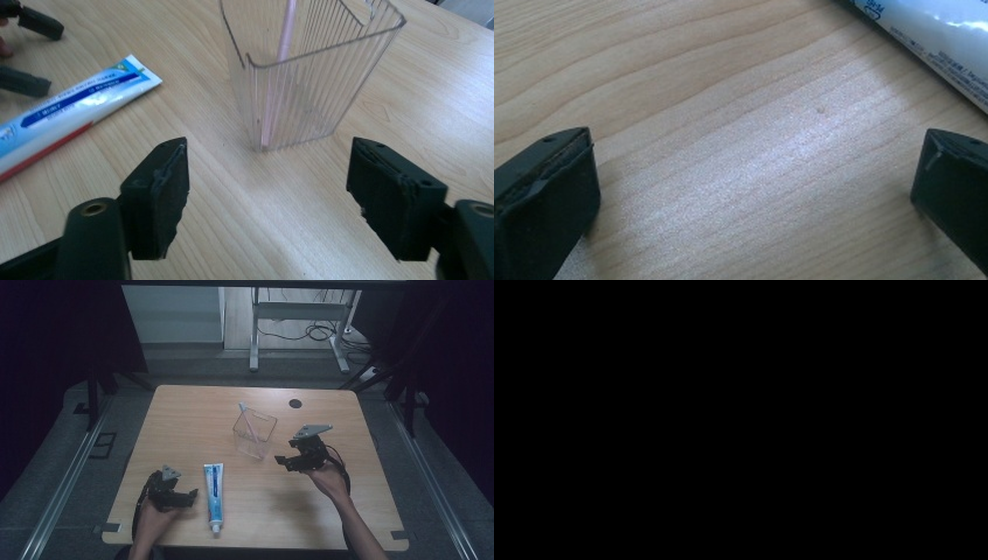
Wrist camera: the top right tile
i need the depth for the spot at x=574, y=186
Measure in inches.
2.9 inches

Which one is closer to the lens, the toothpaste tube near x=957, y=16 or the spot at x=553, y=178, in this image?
the spot at x=553, y=178

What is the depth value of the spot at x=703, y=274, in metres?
0.090 metres

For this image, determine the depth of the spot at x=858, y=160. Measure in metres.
0.105 metres

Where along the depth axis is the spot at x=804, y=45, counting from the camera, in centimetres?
12.2 centimetres

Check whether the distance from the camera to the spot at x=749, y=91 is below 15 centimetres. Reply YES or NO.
YES

